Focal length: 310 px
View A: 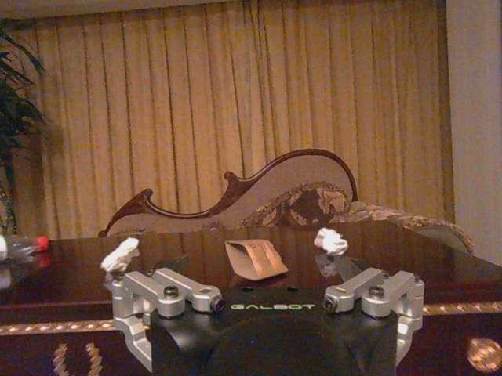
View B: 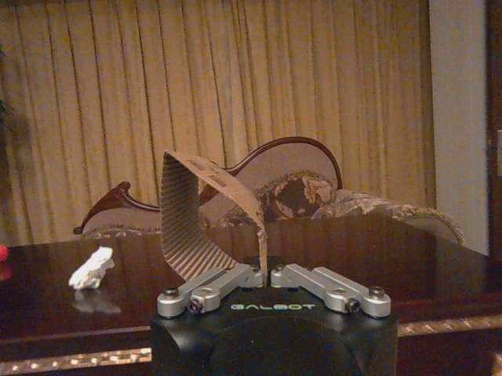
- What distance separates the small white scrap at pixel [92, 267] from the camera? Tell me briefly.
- Around 44.2 cm.
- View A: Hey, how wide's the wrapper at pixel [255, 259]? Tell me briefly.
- Around 8.1 cm, I'd say.
